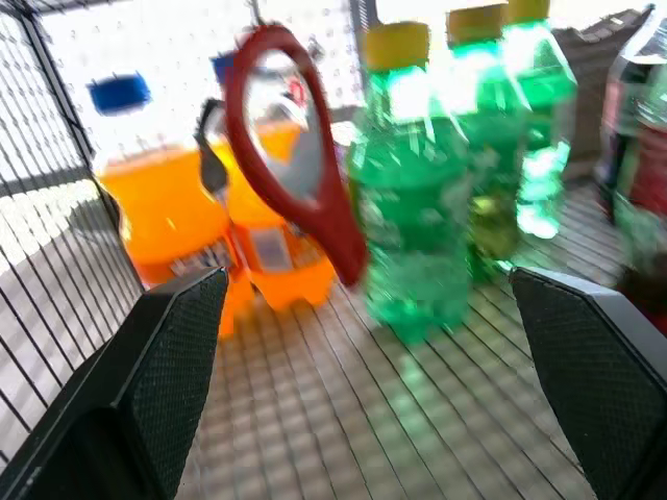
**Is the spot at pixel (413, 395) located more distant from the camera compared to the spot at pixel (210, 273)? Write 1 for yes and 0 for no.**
1

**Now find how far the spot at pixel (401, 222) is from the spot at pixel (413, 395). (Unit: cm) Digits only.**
8.4

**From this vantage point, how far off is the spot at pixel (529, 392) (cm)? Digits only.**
18.7

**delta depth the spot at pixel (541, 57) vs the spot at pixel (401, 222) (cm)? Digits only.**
5.6

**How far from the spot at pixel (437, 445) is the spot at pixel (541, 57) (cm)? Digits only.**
22.8

